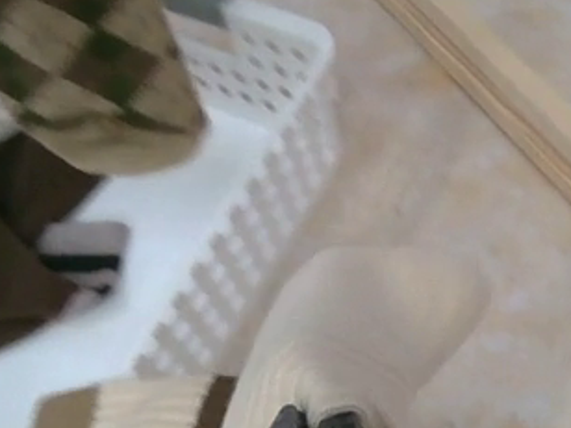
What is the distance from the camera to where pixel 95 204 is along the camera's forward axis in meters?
0.46

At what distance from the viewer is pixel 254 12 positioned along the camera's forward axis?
1.263ft

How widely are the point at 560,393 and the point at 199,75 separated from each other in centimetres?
25.3

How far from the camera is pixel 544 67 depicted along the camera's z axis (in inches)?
17.07

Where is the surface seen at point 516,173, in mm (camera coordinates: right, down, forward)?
(117, -20, 404)

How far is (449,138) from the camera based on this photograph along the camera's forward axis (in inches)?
16.68

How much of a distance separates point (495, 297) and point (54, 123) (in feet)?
0.68

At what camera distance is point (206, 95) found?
0.47 metres

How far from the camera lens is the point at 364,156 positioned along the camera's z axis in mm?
431

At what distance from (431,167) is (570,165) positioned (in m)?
0.07

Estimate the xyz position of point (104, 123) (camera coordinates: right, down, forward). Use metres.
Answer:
(-0.066, -0.033, 0.309)

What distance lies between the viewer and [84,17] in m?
0.28

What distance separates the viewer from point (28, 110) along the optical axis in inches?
12.10

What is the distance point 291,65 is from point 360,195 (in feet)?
0.25

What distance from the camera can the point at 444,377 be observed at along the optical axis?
1.167 ft

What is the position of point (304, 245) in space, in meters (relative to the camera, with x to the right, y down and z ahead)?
(0.011, 0.017, 0.411)

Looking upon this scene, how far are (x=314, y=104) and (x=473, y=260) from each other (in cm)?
10.6

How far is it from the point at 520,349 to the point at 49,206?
0.859ft
